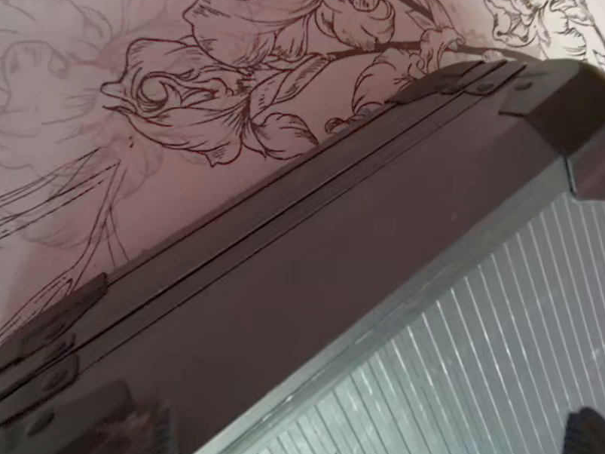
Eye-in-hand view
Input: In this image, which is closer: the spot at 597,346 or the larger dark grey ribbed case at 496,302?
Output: larger dark grey ribbed case at 496,302
